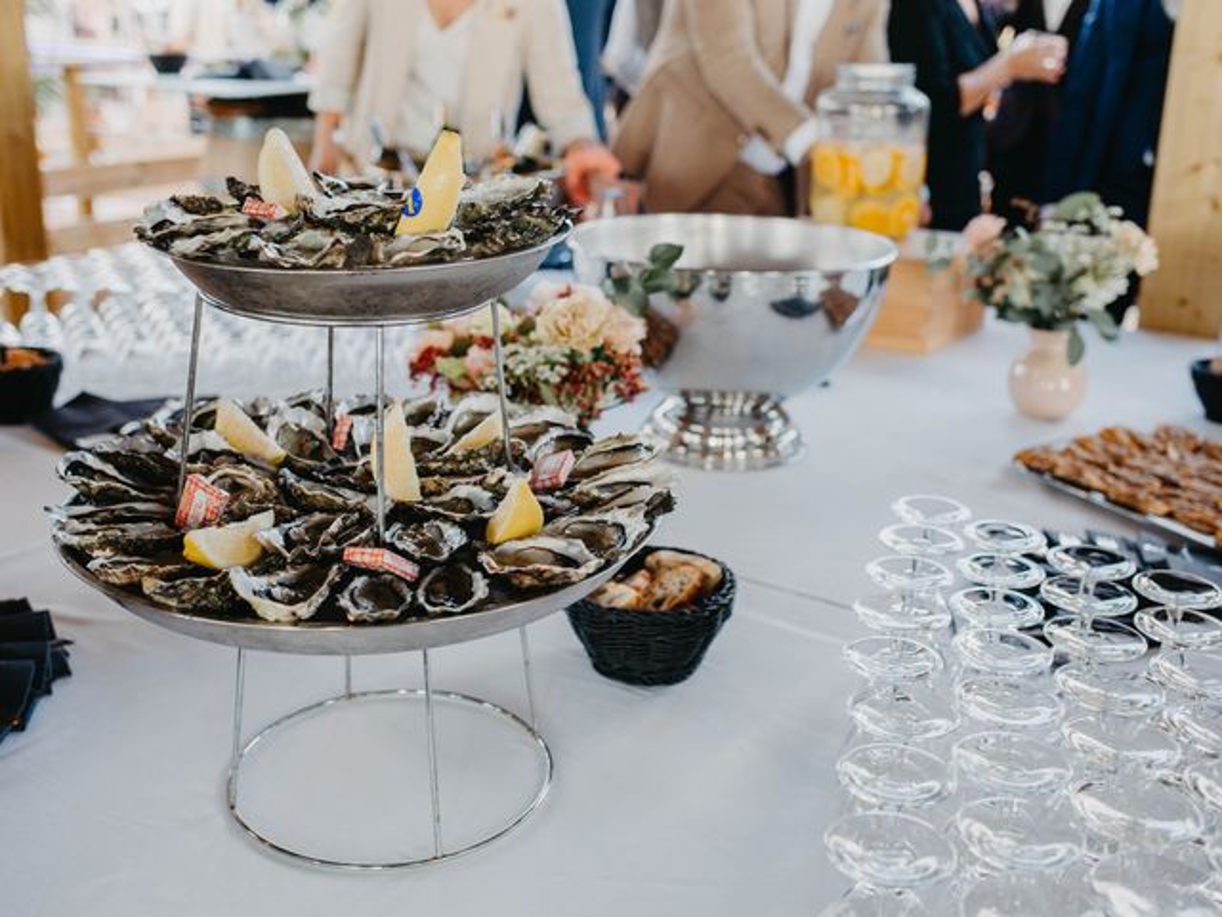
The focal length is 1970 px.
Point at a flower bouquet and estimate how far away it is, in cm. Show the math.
Position in the image: (541, 352)
Endpoints: (411, 354), (640, 350)
Size in pixels = sqrt((640 - 411)^2 + (354 - 350)^2) = 229 px
Physical size ≈ 22.9 cm
Distance = focal length * physical size / size in pixels = 1970 * 22.9 / 229 = 197.0 cm
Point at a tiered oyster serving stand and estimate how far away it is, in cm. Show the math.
Position in the image: (363, 639)
Endpoints: (346, 272), (386, 868)
Size in pixels = sqrt((386 - 346)^2 + (868 - 272)^2) = 597 px
Physical size ≈ 38.5 cm
Distance = focal length * physical size / size in pixels = 1970 * 38.5 / 597 = 127.0 cm
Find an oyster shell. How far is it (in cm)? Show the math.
Position in the image: (119, 537)
Endpoints: (52, 535), (182, 541)
Size in pixels = sqrt((182 - 52)^2 + (541 - 535)^2) = 130 px
Physical size ≈ 8.8 cm
Distance = focal length * physical size / size in pixels = 1970 * 8.8 / 130 = 133.4 cm
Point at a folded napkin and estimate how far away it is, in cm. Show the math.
Position in the image: (92, 417)
Endpoints: (35, 428), (165, 402)
Size in pixels = sqrt((165 - 35)^2 + (428 - 402)^2) = 133 px
Physical size ≈ 14.4 cm
Distance = focal length * physical size / size in pixels = 1970 * 14.4 / 133 = 213.3 cm
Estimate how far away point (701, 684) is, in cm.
160.1
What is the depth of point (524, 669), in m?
1.61
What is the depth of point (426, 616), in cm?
128.1
